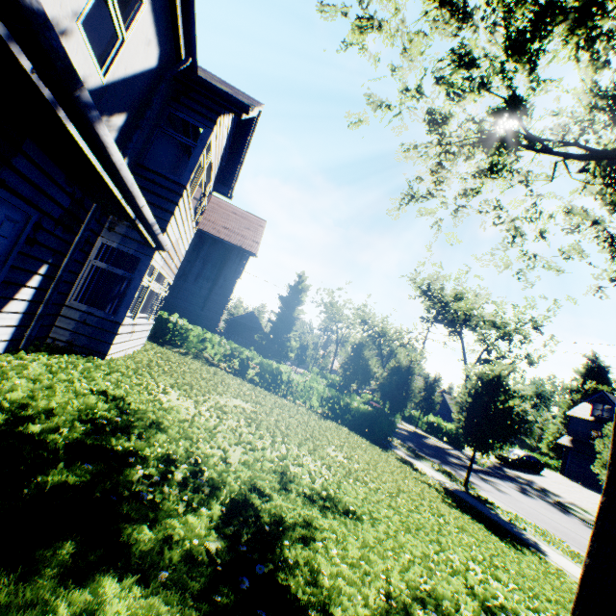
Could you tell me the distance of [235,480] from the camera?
13.9 ft

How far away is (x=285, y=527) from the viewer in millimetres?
3518

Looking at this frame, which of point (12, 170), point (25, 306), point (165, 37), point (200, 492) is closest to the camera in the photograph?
point (200, 492)

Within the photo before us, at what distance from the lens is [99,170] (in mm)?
3320

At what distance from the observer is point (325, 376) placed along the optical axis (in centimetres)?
6706

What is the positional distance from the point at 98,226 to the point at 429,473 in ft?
54.6

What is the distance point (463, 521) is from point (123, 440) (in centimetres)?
958

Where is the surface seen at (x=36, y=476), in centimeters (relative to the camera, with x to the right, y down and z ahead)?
(-210, 130, 238)

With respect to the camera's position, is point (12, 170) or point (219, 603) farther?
point (12, 170)

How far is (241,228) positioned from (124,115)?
17.1 m

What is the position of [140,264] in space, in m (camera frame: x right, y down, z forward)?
(-3.80, -0.99, 6.98)

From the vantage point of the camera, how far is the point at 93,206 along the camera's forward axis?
5898 mm

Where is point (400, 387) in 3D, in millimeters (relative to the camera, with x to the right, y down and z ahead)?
(6550, 5599, 21719)

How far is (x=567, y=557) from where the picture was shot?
398 inches

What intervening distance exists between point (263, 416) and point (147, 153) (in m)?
7.49

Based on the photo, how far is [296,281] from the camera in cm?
4481

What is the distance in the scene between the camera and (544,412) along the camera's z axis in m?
75.8

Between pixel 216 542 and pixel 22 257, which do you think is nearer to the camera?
pixel 216 542

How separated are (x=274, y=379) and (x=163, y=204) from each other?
11.6 m

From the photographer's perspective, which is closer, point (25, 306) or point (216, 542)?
point (216, 542)

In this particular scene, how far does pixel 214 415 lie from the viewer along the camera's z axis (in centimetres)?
707

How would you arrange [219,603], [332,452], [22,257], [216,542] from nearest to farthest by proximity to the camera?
[219,603]
[216,542]
[22,257]
[332,452]

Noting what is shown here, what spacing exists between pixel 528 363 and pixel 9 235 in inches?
1780
